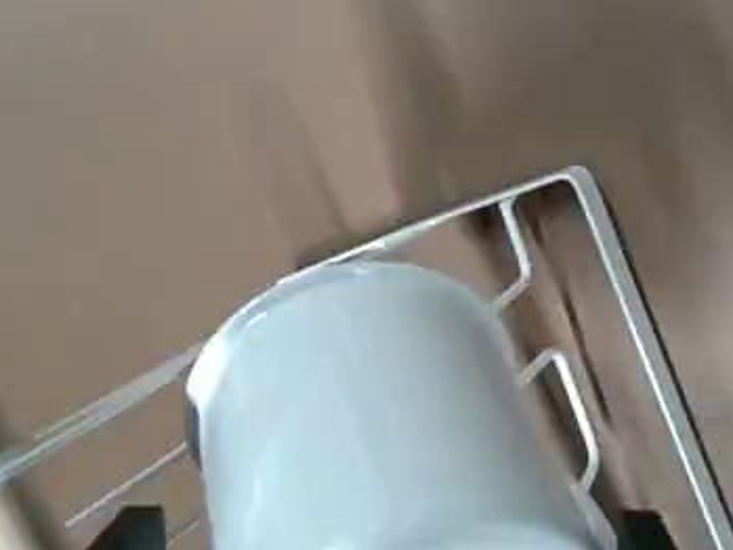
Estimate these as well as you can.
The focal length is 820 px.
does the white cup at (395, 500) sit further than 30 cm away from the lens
No.
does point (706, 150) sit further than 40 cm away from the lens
No.
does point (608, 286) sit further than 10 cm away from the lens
Yes.
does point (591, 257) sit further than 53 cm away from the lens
No.
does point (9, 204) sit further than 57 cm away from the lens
No.
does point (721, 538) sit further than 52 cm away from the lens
No.
